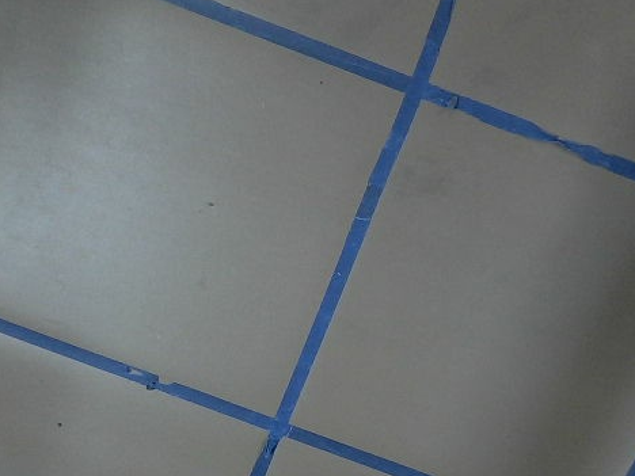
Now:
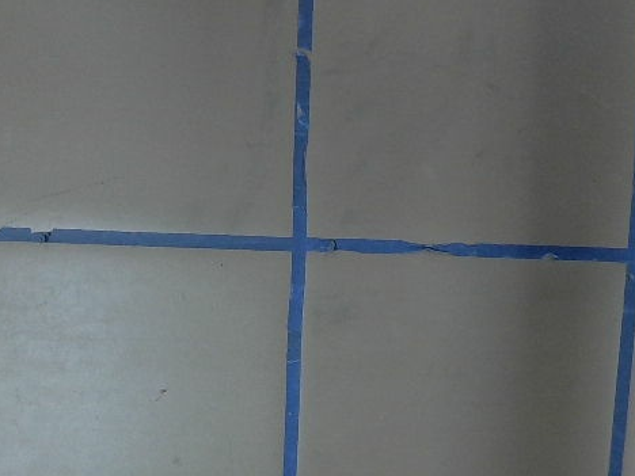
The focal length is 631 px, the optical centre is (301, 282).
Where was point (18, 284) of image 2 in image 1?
[83, 27]
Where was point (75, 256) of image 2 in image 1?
[158, 16]
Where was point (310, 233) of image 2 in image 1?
[433, 79]
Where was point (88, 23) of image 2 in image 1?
out of view
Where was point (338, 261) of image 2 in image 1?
[453, 122]
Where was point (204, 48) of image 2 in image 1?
out of view
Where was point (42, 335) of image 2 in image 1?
[95, 97]
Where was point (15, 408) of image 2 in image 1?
[42, 169]
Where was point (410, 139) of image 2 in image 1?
[590, 4]
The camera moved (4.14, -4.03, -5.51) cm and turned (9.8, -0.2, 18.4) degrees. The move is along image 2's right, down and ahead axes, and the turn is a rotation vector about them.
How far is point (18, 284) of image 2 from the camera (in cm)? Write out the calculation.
In image 1: (83, 27)
Lens distortion: small
Corrected for the turn = (83, 27) rotated by (-9.8, 0.2, -18.4) degrees = (45, 220)
Disparity in y = 220 - 284 = -64 px
Pixels from centre = 220 - 282 = -62 px
Depth = (focal length · move down - pixels from centre · move ahead) / disparity = (631 · (-4.03) - (-62) · (-5.51)) / (-64) = (-2542.93 - 341.62) / (-64) = -2884.55 / (-64) = 45.1 cm
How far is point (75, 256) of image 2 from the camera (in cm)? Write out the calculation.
In image 1: (158, 16)
Lens distortion: small
Corrected for the turn = (158, 16) rotated by (-9.8, 0.2, -18.4) degrees = (111, 188)
Disparity in y = 188 - 256 = -68 px
Pixels from centre = 188 - 282 = -94 px
Depth = (focal length · move down - pixels from centre · move ahead) / disparity = (631 · (-4.03) - (-94) · (-5.51)) / (-68) = (-2542.93 - 517.94) / (-68) = -3060.87 / (-68) = 45.0 cm
